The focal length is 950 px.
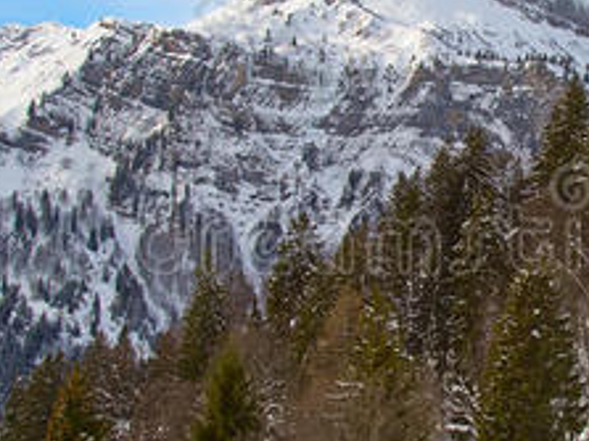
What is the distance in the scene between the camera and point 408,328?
49689 millimetres

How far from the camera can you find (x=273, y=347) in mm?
52487

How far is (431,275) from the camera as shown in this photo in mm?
49821

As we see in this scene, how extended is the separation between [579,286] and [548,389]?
25.3 feet

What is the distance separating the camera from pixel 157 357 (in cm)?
6445

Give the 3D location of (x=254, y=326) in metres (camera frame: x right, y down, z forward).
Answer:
(-2.18, 6.30, 57.43)

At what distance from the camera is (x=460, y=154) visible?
54171 mm

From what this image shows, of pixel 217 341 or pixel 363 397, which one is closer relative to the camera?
pixel 363 397

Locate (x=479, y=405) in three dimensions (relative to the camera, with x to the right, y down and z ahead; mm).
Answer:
(6576, 6588, 33077)

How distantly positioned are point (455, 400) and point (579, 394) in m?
15.1

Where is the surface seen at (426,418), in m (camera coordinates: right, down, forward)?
(4.45, 6.65, 31.44)

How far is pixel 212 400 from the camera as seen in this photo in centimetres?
3232

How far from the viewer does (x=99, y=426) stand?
3216cm

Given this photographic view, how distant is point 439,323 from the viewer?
4908 cm

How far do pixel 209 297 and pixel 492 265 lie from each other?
58.6 ft

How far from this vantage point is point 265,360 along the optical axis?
48709mm

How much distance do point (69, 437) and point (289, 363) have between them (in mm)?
17090

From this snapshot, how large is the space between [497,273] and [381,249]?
7.67 metres

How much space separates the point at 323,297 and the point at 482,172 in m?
11.4

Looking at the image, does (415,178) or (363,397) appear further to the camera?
(415,178)
